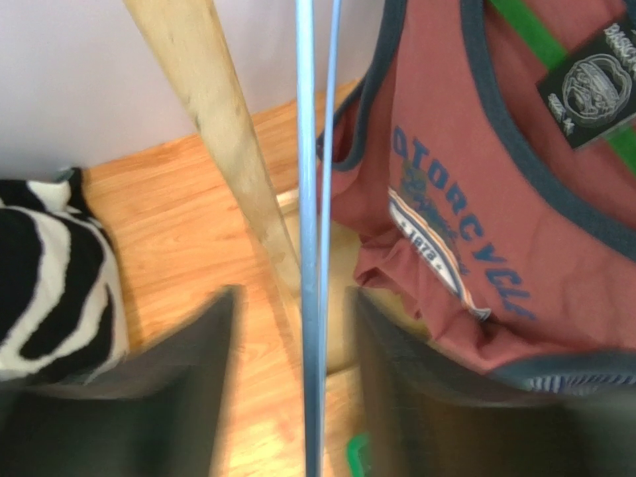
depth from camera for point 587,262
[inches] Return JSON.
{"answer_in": 9.6}
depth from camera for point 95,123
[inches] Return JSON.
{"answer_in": 20.7}
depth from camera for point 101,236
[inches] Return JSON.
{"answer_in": 21.6}
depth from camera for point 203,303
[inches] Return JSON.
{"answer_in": 21.6}
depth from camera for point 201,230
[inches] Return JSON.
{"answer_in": 22.7}
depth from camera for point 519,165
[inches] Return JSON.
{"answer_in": 9.9}
